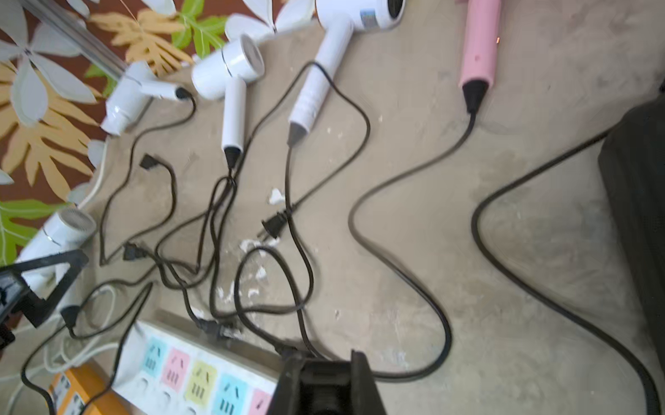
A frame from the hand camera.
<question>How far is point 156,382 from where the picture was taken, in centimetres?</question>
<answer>30.6 cm</answer>
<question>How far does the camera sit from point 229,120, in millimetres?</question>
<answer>437 mm</answer>
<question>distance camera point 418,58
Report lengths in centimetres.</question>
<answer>37.6 cm</answer>
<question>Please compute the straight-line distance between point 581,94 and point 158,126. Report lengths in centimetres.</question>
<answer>69.0 cm</answer>
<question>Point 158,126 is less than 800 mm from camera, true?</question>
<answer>yes</answer>
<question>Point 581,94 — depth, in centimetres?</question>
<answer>27.9 cm</answer>
